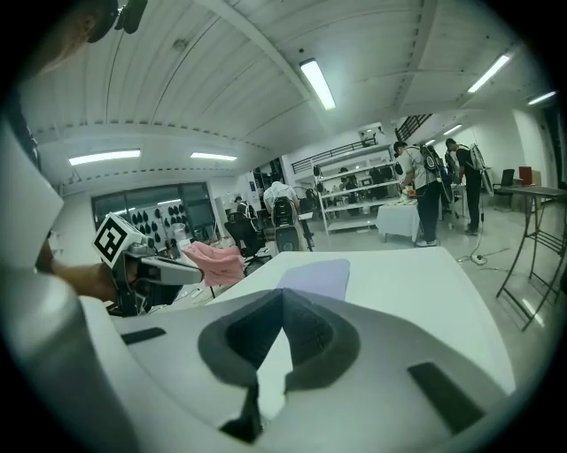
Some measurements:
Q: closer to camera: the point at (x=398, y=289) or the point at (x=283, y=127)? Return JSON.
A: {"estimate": "point at (x=398, y=289)"}
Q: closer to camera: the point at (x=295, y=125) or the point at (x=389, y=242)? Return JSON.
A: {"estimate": "point at (x=389, y=242)"}
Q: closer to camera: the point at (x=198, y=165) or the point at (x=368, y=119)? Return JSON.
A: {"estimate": "point at (x=368, y=119)"}
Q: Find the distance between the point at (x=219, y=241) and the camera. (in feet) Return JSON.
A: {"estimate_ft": 12.8}
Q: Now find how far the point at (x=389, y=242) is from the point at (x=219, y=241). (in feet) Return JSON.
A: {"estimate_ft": 14.2}
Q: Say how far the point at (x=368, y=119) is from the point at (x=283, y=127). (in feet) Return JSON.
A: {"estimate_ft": 7.6}
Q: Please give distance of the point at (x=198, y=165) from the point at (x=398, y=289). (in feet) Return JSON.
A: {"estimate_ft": 15.6}
